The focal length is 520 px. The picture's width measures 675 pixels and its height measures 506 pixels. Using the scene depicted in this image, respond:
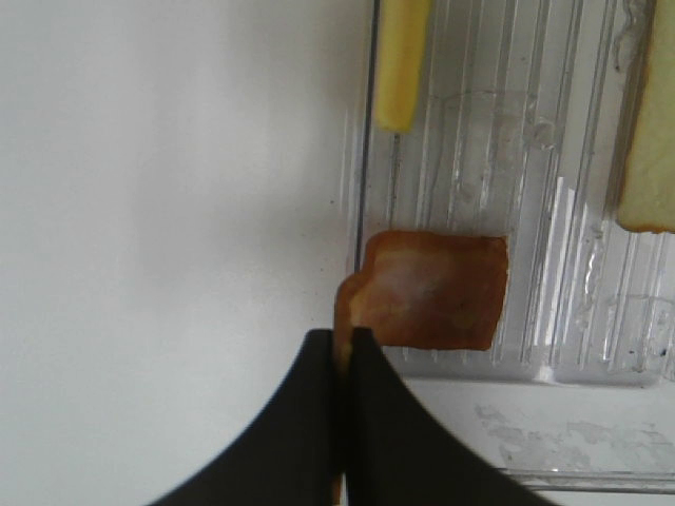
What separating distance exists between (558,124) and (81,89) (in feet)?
0.526

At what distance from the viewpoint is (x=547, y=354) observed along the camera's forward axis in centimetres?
19.8

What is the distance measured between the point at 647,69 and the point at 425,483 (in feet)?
0.530

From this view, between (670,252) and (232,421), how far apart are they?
0.565 ft

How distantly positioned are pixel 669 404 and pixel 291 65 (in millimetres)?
192

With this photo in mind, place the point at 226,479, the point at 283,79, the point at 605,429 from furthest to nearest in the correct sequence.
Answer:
the point at 605,429 → the point at 283,79 → the point at 226,479

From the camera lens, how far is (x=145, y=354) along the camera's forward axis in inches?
7.54

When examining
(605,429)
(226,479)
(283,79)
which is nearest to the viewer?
(226,479)

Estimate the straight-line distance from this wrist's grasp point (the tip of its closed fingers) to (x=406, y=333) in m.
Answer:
0.071

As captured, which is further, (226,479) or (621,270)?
(621,270)

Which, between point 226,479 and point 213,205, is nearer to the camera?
point 226,479

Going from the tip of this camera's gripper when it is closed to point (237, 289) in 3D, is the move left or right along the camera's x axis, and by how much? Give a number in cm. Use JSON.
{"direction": "left", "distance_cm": 3.5}

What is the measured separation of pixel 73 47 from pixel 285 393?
0.141 m

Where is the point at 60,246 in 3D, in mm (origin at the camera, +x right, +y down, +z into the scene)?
(-95, 6, 182)

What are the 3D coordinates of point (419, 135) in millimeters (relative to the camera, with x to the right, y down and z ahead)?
(29, -33, 179)

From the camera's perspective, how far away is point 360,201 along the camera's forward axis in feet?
0.601

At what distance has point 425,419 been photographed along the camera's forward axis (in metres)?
0.080

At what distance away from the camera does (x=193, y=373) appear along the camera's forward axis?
0.194 metres

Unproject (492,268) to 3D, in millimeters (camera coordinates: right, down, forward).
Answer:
(54, 13, 182)

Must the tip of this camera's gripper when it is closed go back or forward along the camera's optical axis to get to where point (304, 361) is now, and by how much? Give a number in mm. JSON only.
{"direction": "back", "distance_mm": 21}

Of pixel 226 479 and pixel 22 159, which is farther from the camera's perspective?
pixel 22 159

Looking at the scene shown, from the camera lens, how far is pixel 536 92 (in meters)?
0.178

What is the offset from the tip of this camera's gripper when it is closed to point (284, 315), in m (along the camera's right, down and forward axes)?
(-0.019, 0.000, 0.070)

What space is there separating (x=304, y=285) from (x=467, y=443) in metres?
0.088

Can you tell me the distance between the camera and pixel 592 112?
18.0cm

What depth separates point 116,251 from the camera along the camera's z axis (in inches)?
7.23

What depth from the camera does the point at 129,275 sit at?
0.185 metres
